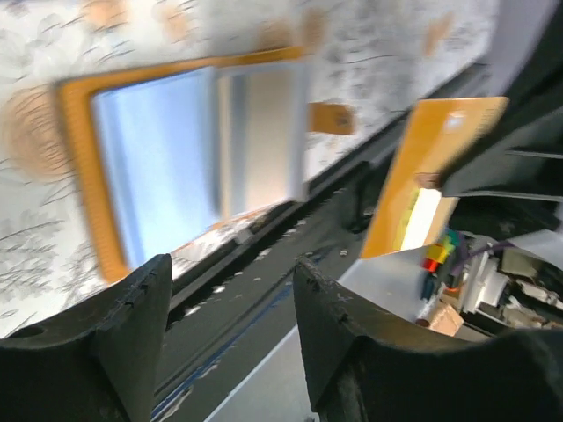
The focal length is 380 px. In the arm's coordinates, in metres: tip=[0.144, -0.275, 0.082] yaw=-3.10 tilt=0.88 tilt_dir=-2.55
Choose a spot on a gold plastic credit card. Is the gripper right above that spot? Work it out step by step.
Gold plastic credit card: at (447, 122)
Going straight down, the gripper lands at: (136, 210)
Gap right in the picture ~ 0.095 m
Gap up in the picture ~ 0.046 m
Picture right, in the arm's axes = (cos(yaw), sin(yaw)) = (cos(-3.10), sin(-3.10)) = (-0.999, -0.042)
Picture up, in the arm's axes = (-sin(yaw), cos(yaw)) = (0.042, -0.999)
Move = gap right * picture right + gap up * picture up = 0.095 * (-0.999, -0.042) + 0.046 * (0.042, -0.999) = (-0.093, -0.050) m
Goal = tip + move = (0.144, -0.275) + (-0.093, -0.050) = (0.051, -0.325) m
Distance to move = sqrt((-0.093)**2 + (-0.050)**2) = 0.106 m
Lined up (within 0.02 m)? 0.106 >= 0.02, so no
